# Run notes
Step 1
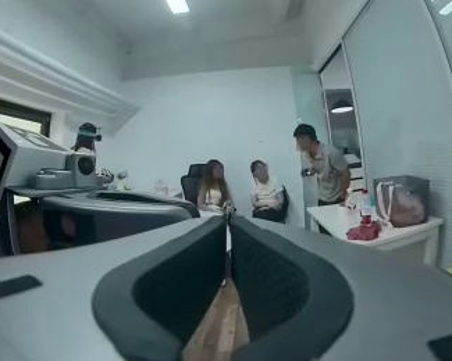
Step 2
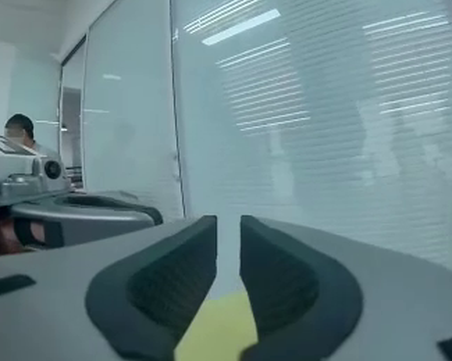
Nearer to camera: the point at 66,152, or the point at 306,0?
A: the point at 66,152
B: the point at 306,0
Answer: B
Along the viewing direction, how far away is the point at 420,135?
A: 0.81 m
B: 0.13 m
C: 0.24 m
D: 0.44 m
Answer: D
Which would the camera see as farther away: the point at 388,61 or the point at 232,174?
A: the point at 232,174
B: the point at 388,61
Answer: A
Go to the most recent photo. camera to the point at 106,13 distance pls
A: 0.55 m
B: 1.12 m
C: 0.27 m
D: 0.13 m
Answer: B
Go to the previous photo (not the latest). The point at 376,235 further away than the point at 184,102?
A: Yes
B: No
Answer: B
